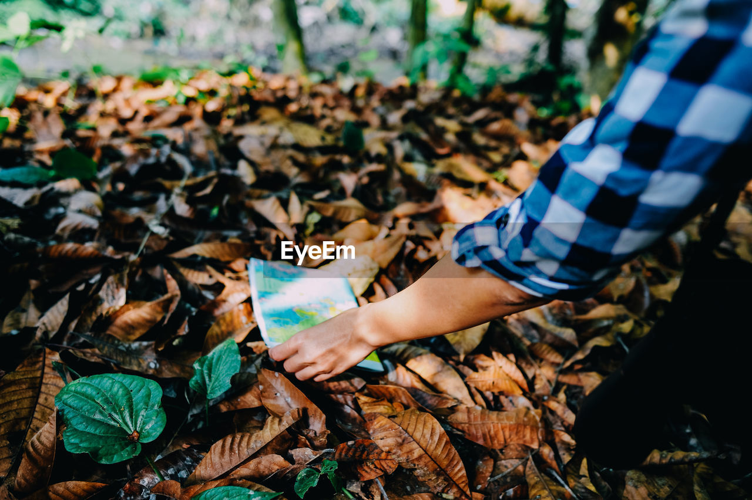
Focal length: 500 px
### Is the broad green leaf @ (110, 415)'s width under 70 millimetres? Reply YES or NO.
NO

### Which is nearer to us in this shot, the curled dried leaf @ (422, 450) or the shirt cuff?
The shirt cuff is closer.

### Determine the length of the shirt cuff. Use millimeters.
It comes to about 109 millimetres.

### How wide should I open the fingers to get around the curled dried leaf @ (422, 450) in millimeters?
The curled dried leaf @ (422, 450): about 52 millimetres.

### At what distance from the camera does the broad green leaf @ (110, 415) appear in millimeters?
Its depth is about 442 millimetres.

